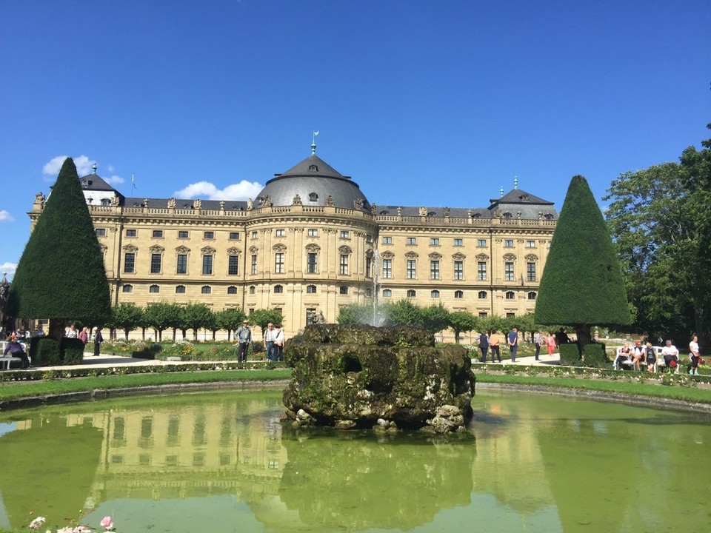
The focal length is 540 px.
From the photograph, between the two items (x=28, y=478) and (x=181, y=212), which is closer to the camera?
(x=28, y=478)

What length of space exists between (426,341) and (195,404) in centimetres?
682

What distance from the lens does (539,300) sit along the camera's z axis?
90.9 feet

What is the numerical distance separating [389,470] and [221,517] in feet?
9.59

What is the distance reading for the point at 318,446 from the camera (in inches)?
393

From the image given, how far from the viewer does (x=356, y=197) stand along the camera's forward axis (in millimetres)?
56719

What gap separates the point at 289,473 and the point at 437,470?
2.29 m

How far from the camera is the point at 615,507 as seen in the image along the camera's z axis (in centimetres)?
668

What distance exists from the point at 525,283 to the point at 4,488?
56.7 meters

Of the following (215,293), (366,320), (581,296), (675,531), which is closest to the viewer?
(675,531)

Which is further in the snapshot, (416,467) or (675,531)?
(416,467)

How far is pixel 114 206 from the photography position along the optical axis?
183 feet

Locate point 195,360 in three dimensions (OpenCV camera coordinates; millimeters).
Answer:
(-7912, 4681, 26547)

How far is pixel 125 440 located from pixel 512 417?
8824 mm

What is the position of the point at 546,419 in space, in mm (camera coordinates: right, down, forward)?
(4632, 3715, 13008)

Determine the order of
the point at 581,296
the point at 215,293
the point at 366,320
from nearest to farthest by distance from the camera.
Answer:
the point at 581,296 → the point at 366,320 → the point at 215,293

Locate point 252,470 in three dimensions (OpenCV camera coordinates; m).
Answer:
(-1.59, 3.14, 8.25)

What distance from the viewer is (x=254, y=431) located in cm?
1105

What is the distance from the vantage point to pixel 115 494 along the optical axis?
704 cm

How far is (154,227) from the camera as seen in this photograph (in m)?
56.6

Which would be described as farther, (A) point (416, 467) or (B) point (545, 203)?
(B) point (545, 203)

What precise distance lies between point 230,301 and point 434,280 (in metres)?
22.0

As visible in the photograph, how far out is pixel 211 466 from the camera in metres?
8.46
